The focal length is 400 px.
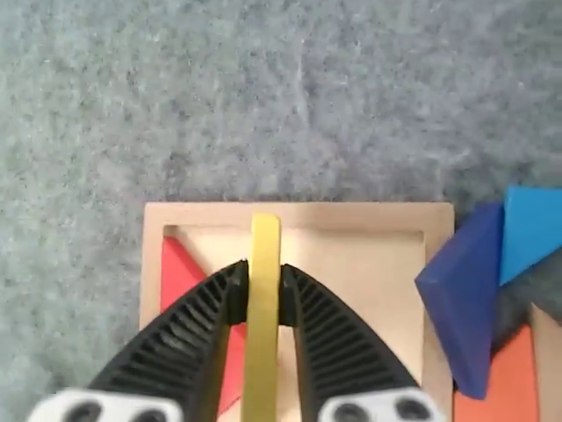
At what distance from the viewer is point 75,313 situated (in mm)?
195

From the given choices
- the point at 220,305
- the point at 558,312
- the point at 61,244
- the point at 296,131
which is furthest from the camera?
the point at 61,244

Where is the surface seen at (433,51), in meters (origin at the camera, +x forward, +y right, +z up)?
(0.149, 0.058, 0.058)

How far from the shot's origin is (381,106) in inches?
6.06

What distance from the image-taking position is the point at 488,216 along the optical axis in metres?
0.13

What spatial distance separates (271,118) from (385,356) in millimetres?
110

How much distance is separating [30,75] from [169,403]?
0.21m

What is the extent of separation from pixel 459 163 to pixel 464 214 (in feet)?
0.06

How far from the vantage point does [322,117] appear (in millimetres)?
161

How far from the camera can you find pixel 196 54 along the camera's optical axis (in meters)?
0.18

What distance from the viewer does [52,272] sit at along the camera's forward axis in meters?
0.20

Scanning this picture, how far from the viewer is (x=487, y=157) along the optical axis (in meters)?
0.14

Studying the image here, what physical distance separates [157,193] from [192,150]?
2.6 cm

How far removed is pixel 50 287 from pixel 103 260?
0.118 feet

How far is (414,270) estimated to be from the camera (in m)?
0.14

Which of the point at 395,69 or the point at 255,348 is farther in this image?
the point at 395,69

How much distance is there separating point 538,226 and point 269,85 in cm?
11.2

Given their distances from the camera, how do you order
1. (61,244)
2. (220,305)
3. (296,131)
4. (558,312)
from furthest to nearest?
(61,244) > (296,131) > (558,312) > (220,305)

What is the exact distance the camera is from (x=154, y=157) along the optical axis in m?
0.19

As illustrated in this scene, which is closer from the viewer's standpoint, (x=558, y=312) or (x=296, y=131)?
(x=558, y=312)

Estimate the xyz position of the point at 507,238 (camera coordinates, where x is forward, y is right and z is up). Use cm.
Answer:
(13.1, 7.6, -1.0)

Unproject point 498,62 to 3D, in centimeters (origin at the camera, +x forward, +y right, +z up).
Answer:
(14.1, 7.8, 5.1)

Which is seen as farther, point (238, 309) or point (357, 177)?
point (357, 177)
